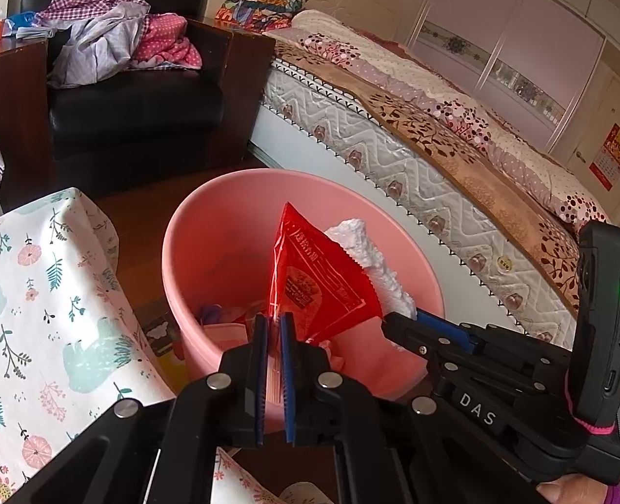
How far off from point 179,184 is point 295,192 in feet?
2.740

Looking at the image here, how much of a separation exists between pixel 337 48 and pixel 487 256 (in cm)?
92.2

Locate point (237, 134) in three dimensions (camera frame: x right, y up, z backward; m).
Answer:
(-0.265, 0.439, -1.041)

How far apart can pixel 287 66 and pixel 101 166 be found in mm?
687

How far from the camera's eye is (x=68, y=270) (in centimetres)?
16.3

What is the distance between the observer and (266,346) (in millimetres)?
100

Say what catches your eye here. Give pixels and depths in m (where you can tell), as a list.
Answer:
- bed [424,151]: 0.702 m
- pink bin [200,257]
- red plastic wrapper [316,283]: 0.155 m
- black armchair [131,112]: 0.660 m

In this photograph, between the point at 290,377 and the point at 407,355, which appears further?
the point at 407,355

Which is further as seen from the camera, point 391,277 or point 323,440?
point 391,277

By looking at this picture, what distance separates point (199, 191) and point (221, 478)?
200 mm

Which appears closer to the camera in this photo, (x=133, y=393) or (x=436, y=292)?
(x=133, y=393)

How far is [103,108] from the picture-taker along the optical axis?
1.942ft

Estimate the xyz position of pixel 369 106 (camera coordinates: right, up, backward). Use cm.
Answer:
(17.4, 40.4, -76.3)

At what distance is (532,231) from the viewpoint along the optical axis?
24.15 inches

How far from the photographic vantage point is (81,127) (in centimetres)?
56.0

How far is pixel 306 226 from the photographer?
0.146 meters

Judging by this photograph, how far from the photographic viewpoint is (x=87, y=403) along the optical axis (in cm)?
12.3

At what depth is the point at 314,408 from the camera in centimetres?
7.4
